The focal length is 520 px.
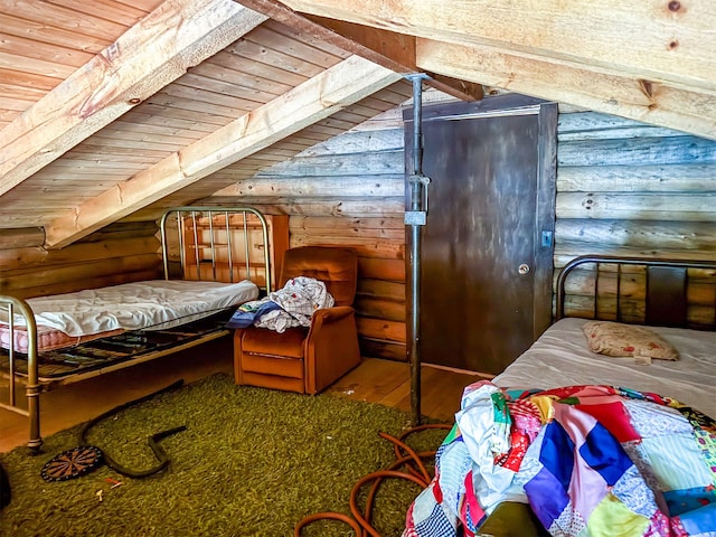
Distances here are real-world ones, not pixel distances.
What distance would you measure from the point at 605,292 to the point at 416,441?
1531 millimetres

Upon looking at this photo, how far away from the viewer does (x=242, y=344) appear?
3.65m

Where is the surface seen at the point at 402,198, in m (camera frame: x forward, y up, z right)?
(4.05, 0.54, 0.34)

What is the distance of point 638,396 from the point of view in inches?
58.9

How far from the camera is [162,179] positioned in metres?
3.61

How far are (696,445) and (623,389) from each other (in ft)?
0.92

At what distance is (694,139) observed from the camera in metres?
2.94

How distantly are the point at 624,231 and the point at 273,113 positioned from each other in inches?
89.4

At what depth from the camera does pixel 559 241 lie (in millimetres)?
3426

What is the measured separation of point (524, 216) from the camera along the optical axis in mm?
3535

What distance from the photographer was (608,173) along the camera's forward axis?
10.5 feet

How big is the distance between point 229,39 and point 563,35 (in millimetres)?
1527

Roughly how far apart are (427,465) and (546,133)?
7.11 ft

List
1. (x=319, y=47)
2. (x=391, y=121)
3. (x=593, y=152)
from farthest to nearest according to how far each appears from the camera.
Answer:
(x=391, y=121) > (x=593, y=152) > (x=319, y=47)

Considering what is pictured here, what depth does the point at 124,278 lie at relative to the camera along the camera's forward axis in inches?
192

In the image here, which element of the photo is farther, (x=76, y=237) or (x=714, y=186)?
(x=76, y=237)

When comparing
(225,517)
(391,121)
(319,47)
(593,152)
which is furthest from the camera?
(391,121)

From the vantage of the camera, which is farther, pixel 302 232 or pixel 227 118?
pixel 302 232

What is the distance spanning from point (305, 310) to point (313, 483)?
1.48m

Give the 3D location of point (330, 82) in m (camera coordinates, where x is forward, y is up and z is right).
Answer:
(2.96, 1.05, -0.15)

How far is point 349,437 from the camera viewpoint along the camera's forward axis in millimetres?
2938

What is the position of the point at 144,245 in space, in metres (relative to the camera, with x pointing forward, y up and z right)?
(5.04, 0.22, -2.05)

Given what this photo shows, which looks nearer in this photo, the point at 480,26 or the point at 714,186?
the point at 480,26
